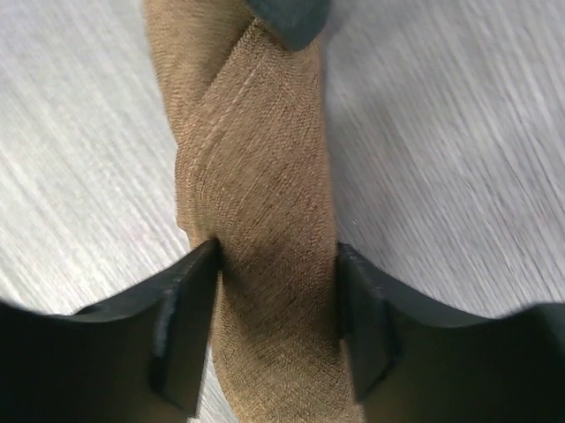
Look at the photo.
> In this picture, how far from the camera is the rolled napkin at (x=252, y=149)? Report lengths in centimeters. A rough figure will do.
About 12 cm
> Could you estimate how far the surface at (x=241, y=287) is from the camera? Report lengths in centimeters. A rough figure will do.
About 13 cm
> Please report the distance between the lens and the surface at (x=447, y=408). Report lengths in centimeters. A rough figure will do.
About 6 cm
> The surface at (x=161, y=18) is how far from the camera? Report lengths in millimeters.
About 127 mm
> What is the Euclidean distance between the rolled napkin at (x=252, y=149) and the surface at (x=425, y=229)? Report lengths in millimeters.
About 79 mm
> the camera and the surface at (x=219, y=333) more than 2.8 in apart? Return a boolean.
True
